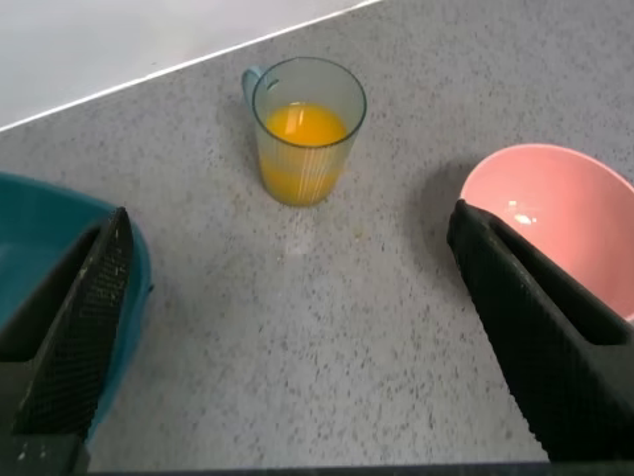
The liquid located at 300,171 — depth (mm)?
around 327 mm
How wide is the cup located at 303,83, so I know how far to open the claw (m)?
around 0.081 m
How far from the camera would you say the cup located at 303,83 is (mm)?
around 341 mm
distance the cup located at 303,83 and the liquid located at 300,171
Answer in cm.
around 7.4 cm
